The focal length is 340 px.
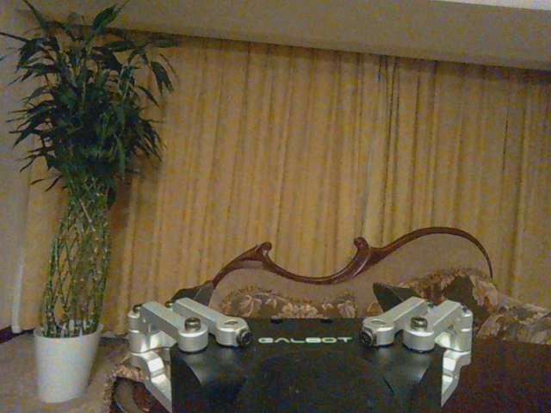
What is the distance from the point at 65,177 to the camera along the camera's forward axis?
180.1 cm

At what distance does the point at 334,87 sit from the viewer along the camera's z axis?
2543 millimetres

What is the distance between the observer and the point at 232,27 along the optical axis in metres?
2.285

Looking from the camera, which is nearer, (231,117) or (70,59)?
(70,59)

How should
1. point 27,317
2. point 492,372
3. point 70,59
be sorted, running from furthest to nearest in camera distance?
point 27,317 > point 70,59 > point 492,372

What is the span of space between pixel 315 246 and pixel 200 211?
2.948 ft

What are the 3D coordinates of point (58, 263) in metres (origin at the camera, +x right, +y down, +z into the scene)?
(-1.187, 0.285, 1.830)

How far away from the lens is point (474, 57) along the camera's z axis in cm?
240.5

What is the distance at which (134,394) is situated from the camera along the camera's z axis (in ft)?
3.443

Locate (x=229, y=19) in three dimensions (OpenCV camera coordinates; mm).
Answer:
(-304, -1241, 2175)

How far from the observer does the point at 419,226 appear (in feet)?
8.260

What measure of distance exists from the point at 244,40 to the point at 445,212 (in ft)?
6.482

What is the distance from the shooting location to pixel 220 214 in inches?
99.38

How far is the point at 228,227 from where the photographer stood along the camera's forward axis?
2526mm

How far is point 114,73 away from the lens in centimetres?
210.0

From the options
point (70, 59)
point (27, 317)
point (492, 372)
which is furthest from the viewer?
point (27, 317)

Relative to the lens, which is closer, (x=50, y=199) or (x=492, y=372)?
(x=492, y=372)

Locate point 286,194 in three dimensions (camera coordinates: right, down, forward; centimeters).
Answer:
(7.2, -12.2, 252.5)

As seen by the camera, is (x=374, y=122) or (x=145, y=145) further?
(x=374, y=122)

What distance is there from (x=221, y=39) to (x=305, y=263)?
1.798 metres

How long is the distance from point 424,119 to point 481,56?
21.55 inches

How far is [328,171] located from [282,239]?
610 mm

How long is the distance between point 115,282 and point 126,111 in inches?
50.66
